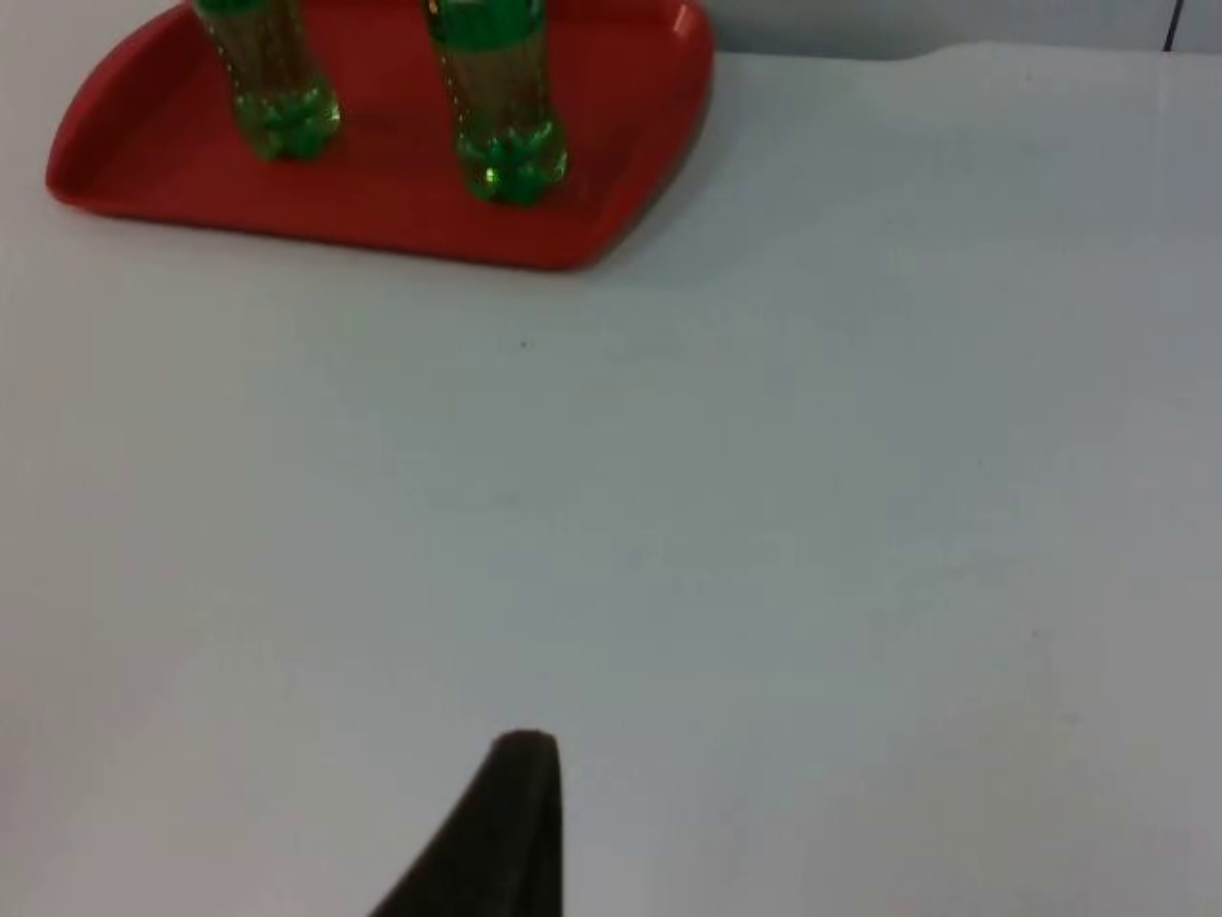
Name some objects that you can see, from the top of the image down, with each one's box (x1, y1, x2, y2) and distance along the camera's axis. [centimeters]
- red tray: [46, 0, 712, 269], 73.2 cm
- green plastic bottle: [424, 0, 569, 204], 62.5 cm
- green plastic bottle: [195, 0, 342, 159], 67.5 cm

